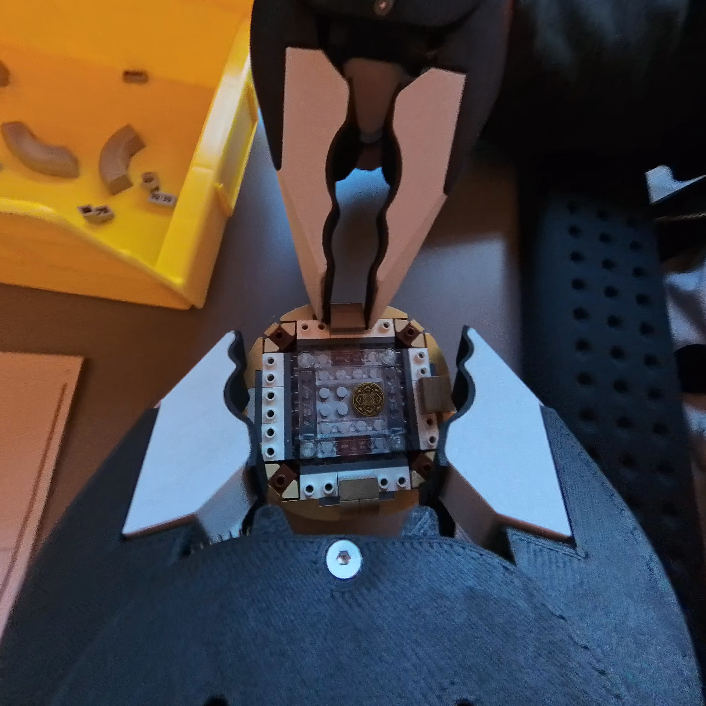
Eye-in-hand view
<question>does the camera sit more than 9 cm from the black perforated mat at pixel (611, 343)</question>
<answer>Yes</answer>
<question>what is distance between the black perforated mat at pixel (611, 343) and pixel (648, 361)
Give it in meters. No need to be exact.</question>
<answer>0.03</answer>
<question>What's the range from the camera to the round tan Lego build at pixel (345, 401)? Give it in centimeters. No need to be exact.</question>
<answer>14</answer>
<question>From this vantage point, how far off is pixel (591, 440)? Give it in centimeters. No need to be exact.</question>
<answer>17</answer>
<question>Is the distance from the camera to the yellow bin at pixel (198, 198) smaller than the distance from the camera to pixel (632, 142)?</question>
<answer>Yes</answer>
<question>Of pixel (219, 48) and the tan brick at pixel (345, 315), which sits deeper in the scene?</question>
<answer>pixel (219, 48)</answer>
